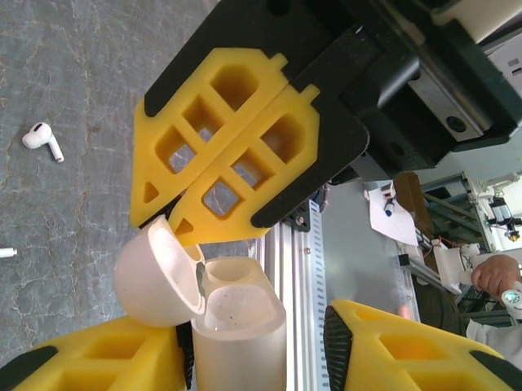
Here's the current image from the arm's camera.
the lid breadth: 2.2 centimeters
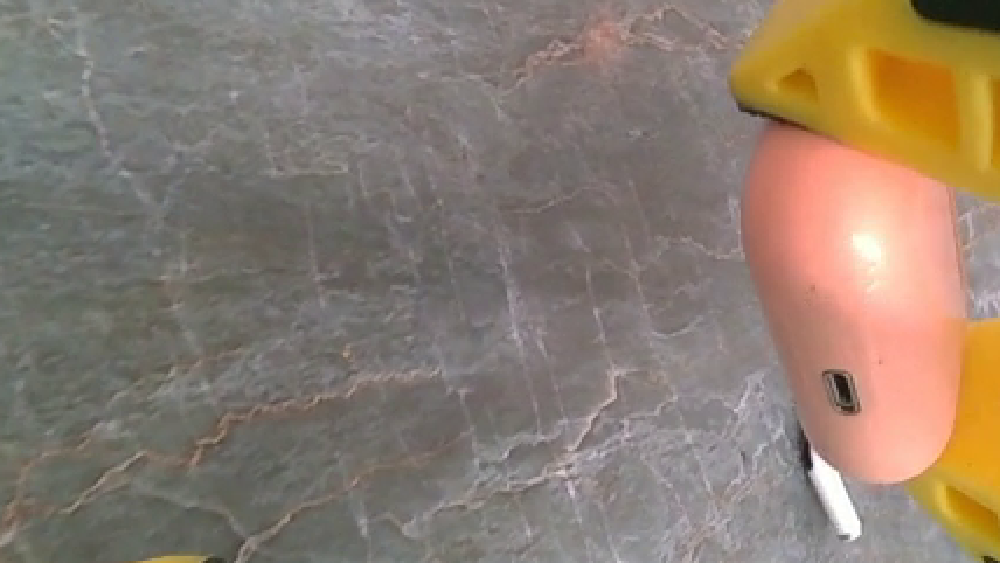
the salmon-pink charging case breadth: 2.4 centimeters
